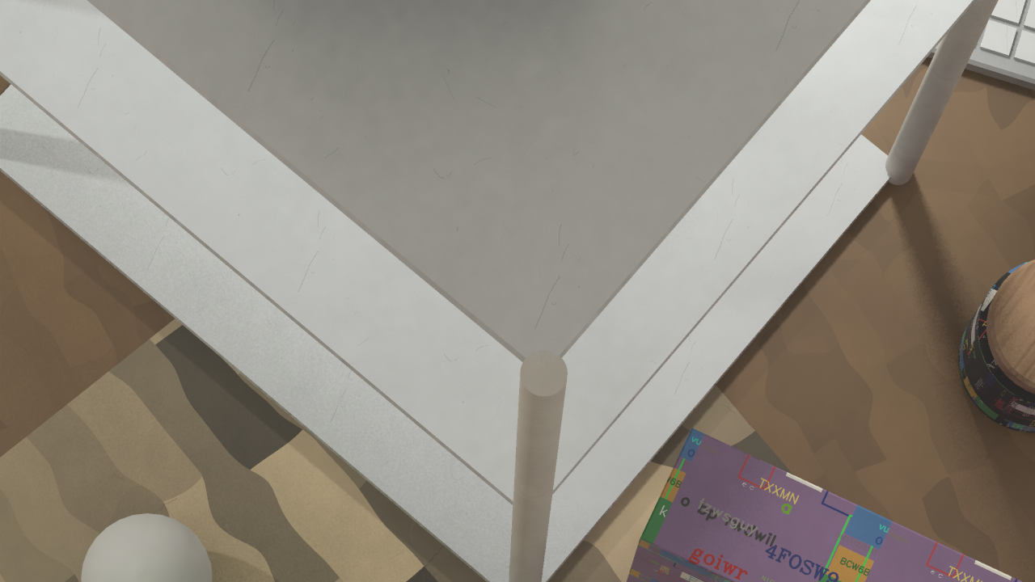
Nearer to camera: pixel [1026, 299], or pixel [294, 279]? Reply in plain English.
Pixel [294, 279].
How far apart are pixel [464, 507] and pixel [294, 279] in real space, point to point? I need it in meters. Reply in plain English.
About 0.32 m apart.
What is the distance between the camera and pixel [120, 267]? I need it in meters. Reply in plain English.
Estimated at 1.72 m.
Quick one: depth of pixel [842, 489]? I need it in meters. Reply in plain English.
Estimated at 1.70 m.
